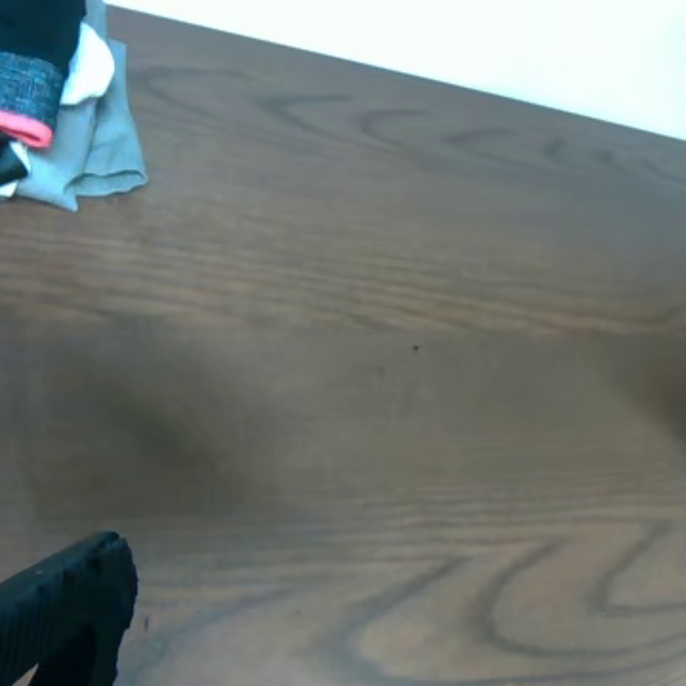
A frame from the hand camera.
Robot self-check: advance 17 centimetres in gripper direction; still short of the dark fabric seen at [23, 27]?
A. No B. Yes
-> B
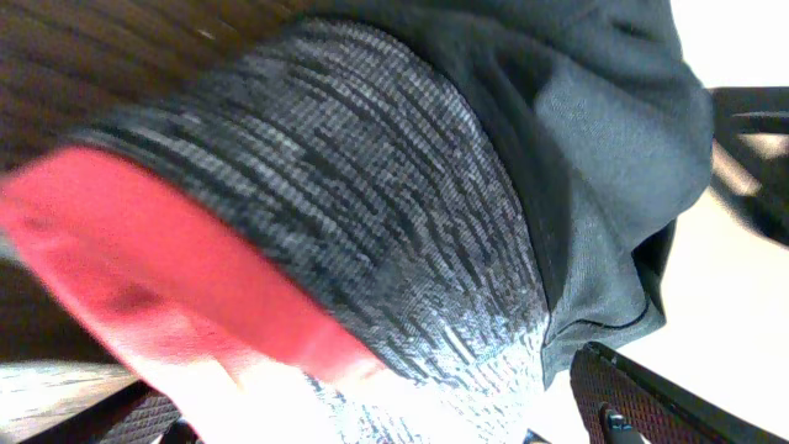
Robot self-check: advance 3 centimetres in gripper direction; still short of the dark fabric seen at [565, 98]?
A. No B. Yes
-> B
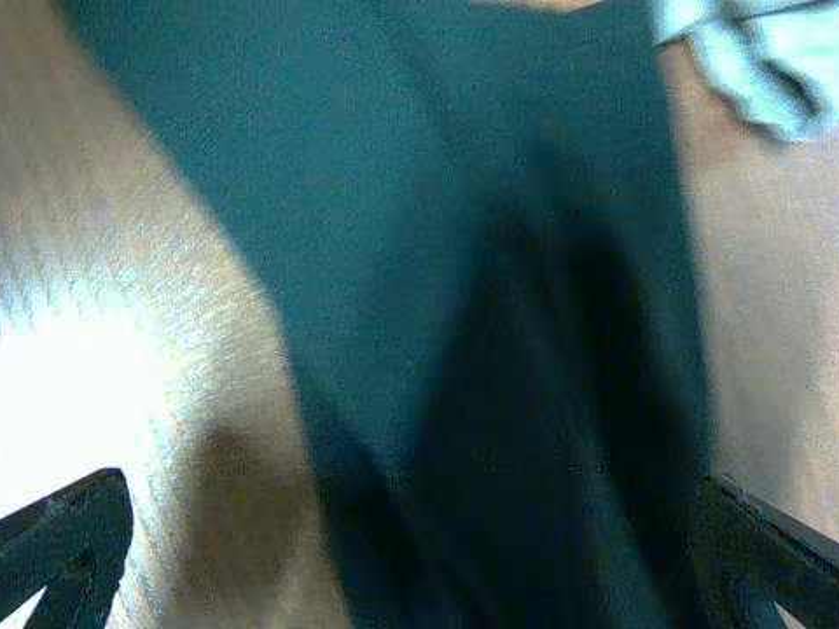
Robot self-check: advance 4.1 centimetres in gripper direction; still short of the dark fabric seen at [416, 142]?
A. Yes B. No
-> A
